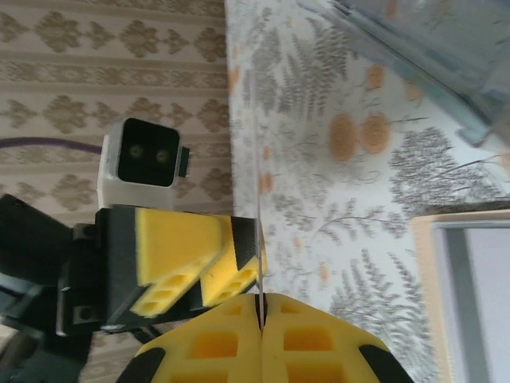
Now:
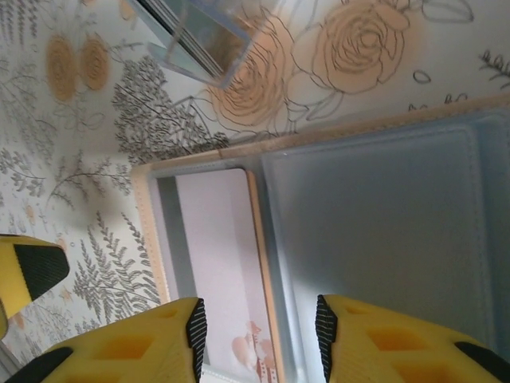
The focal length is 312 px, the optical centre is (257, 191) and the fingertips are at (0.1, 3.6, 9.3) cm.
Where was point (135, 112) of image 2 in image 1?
[412, 171]
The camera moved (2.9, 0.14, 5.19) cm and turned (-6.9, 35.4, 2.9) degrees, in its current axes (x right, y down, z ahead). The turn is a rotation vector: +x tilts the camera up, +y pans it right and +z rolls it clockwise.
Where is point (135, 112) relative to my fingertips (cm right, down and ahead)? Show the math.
Same point in image 1: (412, 171)
Lens distortion: small
Corrected for the turn = (412, 171) rotated by (6.9, -35.4, -2.9) degrees = (206, 133)
Parallax in x = 206 − 135 = 71 px
Pixels from centre = 206 − 257 = -51 px
Depth = (focal length × move right − pixels from centre × move ahead) / parallax = (312 × 2.9 − (-51) × 5.19) / 71 = (904.8 − (-264.69)) / 71 = 1169.49 / 71 = 16.5 cm
Right of the camera = (x − centre x) × depth / focal length = (135 − 257) × 16.5 / 312 = -6.5 cm
Down from the camera = (y − centre y) × depth / focal length = (112 − 191) × 16.5 / 312 = -4.2 cm
Offset = (right, down, depth) − fingertips = (-6.5, -4.2, 16.5) − (0.1, 3.6, 9.3) = (-6.6, -7.8, 7.2) cm
Between the fingers? no
